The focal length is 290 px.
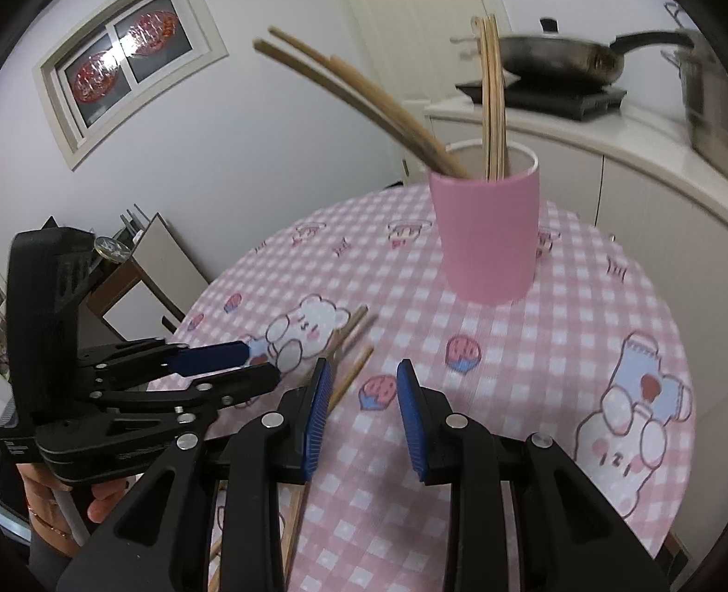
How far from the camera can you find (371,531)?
12.8 centimetres

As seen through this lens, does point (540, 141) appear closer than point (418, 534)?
No

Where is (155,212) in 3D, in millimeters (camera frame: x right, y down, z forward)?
(-1121, -449, 1194)

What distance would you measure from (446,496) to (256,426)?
12.6 centimetres

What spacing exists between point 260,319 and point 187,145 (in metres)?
1.38

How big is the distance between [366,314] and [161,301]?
97.7 centimetres

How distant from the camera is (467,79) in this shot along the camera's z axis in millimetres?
816

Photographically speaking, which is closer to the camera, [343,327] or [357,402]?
[357,402]

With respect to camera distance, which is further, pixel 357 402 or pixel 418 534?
pixel 357 402

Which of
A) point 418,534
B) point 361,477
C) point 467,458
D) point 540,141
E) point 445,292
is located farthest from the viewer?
point 540,141

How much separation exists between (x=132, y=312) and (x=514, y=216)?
3.895 ft

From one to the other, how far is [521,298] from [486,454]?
7.11 inches

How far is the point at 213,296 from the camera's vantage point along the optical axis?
366 mm

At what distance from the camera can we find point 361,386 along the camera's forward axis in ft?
0.67

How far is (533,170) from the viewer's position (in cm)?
14.0

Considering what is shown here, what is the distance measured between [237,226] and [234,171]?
32.3cm

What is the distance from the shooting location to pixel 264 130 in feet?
4.14

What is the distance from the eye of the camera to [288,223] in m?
1.62

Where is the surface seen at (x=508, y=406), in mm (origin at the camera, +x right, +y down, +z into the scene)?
(92, 70, 157)

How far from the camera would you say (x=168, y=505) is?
0.04m

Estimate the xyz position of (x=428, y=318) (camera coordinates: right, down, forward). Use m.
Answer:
(0.052, 0.018, 0.229)

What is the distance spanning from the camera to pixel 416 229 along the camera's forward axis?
0.32 metres

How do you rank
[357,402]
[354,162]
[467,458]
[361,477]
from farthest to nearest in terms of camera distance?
[354,162]
[357,402]
[361,477]
[467,458]
